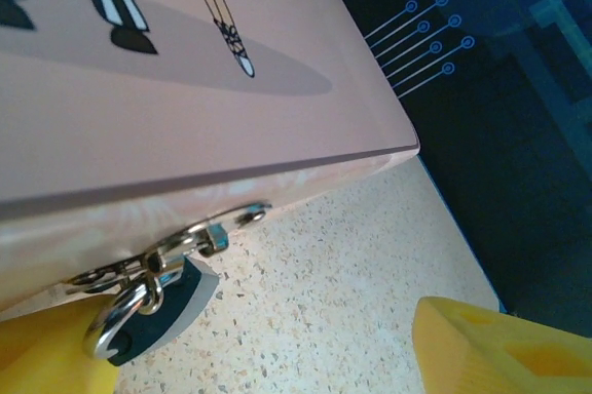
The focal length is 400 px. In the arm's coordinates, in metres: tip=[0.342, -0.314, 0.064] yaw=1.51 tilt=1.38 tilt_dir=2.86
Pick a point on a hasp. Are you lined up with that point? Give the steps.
Hasp: at (204, 235)
Spot straight below the gripper: (138, 368)
Error right in the image ~ -0.026 m (measured in the arm's xy plane; from this camera angle, the point appears right of the landing spot)
Error up in the image ~ 0.005 m
Image right, in the arm's axes = (cos(yaw), sin(yaw)) = (cos(1.51), sin(1.51)) = (0.061, 0.998)
Image up, in the arm's axes = (-sin(yaw), cos(yaw)) = (-0.998, 0.061)
Move = error right * image right + error up * image up = -0.026 * (0.061, 0.998) + 0.005 * (-0.998, 0.061) = (-0.007, -0.026) m
Goal = tip + move = (0.342, -0.314) + (-0.007, -0.026) = (0.335, -0.340) m
Length of the move = sqrt((-0.007)**2 + (-0.026)**2) = 0.027 m
Lined up (within 0.02 m)? 0.027 >= 0.02, so no
